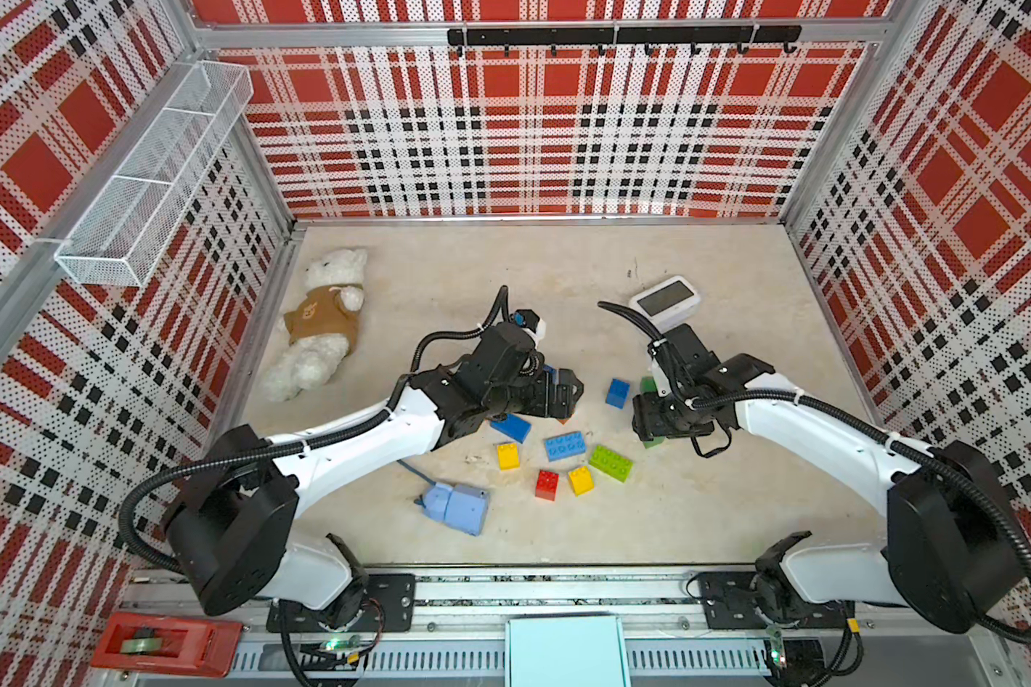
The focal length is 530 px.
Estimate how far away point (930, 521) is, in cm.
41.5
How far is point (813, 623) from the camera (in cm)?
72.7
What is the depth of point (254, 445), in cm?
45.7
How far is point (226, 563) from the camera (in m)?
0.419
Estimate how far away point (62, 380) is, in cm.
66.3
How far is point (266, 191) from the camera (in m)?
1.157
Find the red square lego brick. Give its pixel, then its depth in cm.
(547, 484), 82.1 cm
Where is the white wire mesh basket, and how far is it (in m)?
(117, 241), 0.694 m
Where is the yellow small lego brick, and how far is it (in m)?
(580, 478), 0.848 m
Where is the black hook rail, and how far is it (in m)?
(741, 37), 0.903 m
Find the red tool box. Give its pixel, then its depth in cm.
(127, 640), 66.4 cm
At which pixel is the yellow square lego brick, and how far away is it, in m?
(508, 454), 0.867 m
